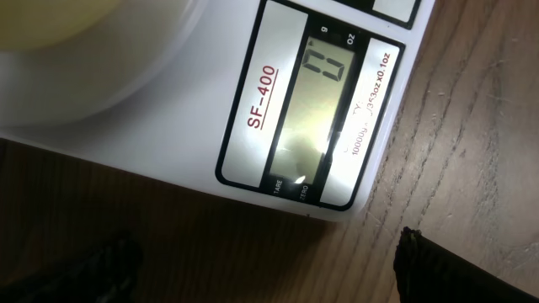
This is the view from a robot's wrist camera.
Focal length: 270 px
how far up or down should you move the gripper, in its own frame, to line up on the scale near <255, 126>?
up 3.7 cm
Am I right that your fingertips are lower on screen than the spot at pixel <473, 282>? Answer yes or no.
no
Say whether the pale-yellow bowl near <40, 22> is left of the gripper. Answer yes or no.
yes
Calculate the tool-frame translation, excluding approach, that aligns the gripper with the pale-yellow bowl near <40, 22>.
left 6.5 cm / up 7.1 cm
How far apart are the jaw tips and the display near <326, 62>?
around 7.0 cm
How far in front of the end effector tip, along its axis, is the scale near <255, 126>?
around 2.3 cm
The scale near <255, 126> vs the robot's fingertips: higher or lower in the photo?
higher
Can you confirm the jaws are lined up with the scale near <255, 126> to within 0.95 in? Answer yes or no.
no
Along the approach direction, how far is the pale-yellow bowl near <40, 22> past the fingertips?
around 1.4 cm
